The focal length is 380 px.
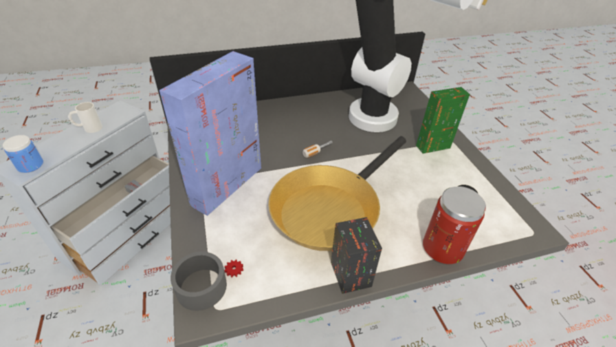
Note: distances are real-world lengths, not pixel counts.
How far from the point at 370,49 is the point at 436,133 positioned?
274mm

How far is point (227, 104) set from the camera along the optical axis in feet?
2.44

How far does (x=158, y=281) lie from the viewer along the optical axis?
64.92 inches

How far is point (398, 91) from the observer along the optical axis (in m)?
1.03

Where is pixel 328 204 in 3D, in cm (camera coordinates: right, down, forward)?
(4.6, 7.1, 86.6)

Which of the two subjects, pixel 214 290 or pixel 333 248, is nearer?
pixel 214 290

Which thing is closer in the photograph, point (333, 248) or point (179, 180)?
point (333, 248)

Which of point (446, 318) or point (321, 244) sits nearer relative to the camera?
point (321, 244)

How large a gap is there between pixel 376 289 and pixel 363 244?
13.1 cm

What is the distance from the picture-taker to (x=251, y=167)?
2.996 ft

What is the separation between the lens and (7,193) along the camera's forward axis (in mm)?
2009

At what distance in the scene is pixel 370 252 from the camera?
634 millimetres

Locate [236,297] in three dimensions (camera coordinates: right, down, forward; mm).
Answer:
(-131, 226, 695)

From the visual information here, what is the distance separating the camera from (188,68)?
41.99 inches

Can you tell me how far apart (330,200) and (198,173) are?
30.3cm

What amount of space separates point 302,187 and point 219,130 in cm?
24.9

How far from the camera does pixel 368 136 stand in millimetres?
1069

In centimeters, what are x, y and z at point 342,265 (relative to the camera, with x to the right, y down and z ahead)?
(6.1, 16.3, 67.5)

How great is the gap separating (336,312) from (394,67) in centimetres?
104.7

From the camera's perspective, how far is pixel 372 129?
1073 millimetres

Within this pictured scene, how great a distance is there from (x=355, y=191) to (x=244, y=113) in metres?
0.31

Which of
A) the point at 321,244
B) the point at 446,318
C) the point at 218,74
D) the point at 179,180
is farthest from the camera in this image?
the point at 446,318

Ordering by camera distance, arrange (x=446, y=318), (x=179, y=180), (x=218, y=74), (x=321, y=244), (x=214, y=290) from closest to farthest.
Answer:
1. (x=214, y=290)
2. (x=218, y=74)
3. (x=321, y=244)
4. (x=179, y=180)
5. (x=446, y=318)
